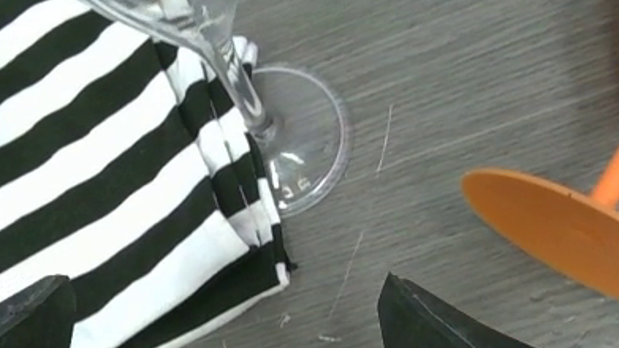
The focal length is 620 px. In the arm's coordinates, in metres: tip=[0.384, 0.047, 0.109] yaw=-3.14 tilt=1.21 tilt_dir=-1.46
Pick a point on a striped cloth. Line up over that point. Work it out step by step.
Striped cloth: pixel (5, 139)
Going straight down, the gripper lands at: (294, 339)
Offset right in the image ~ -0.128 m
Offset up in the image ~ 0.092 m
Image right, in the arm's axes = (cos(yaw), sin(yaw)) = (cos(-3.14), sin(-3.14)) = (-1.000, -0.002)
Image up, in the arm's axes = (-sin(yaw), cos(yaw)) = (0.002, -1.000)
Move = offset right * image right + offset up * image up = -0.128 * (-1.000, -0.002) + 0.092 * (0.002, -1.000) = (0.128, -0.092) m
Target = tip + move = (0.384, 0.047) + (0.128, -0.092) = (0.512, -0.045) m
Distance to move = sqrt(0.128**2 + (-0.092)**2) = 0.158 m
Already lined up (within 0.02 m)? 0.158 >= 0.02, so no
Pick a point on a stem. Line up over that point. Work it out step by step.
Stem: pixel (250, 111)
Going straight down, the gripper lands at: (294, 339)
Offset right in the image ~ -0.008 m
Offset up in the image ~ 0.081 m
Image right, in the arm's axes = (cos(yaw), sin(yaw)) = (cos(-3.14), sin(-3.14)) = (-1.000, -0.002)
Image up, in the arm's axes = (-sin(yaw), cos(yaw)) = (0.002, -1.000)
Move = offset right * image right + offset up * image up = -0.008 * (-1.000, -0.002) + 0.081 * (0.002, -1.000) = (0.008, -0.081) m
Target = tip + move = (0.384, 0.047) + (0.008, -0.081) = (0.392, -0.034) m
Distance to move = sqrt(0.008**2 + (-0.081)**2) = 0.081 m
Already lined up (within 0.02 m)? 0.081 >= 0.02, so no
